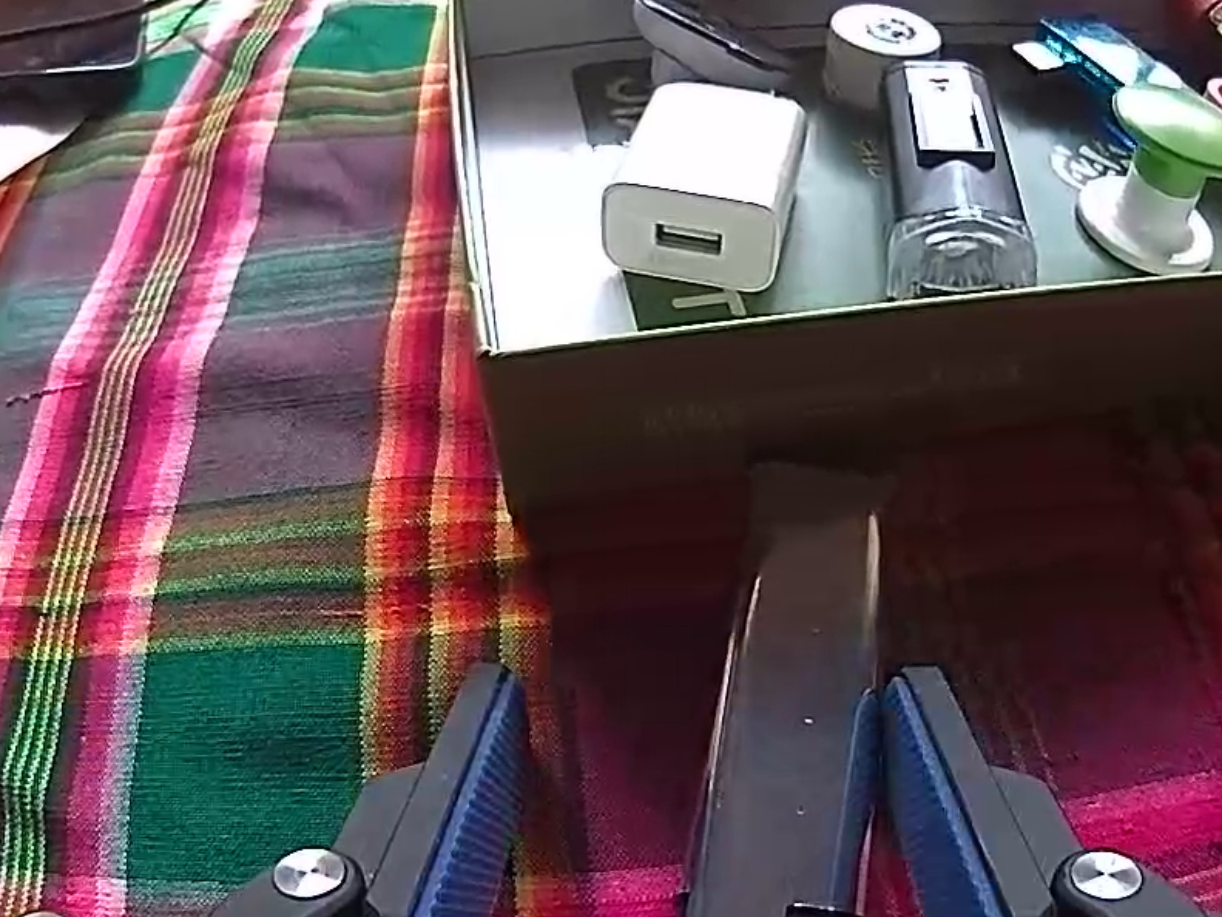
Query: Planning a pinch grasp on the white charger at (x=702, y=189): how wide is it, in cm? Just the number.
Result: 3
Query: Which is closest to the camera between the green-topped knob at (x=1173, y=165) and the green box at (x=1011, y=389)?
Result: green box
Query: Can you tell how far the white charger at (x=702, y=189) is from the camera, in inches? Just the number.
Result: 6
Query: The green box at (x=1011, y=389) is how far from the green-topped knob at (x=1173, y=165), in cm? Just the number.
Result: 7
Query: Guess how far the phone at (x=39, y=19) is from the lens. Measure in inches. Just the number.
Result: 9
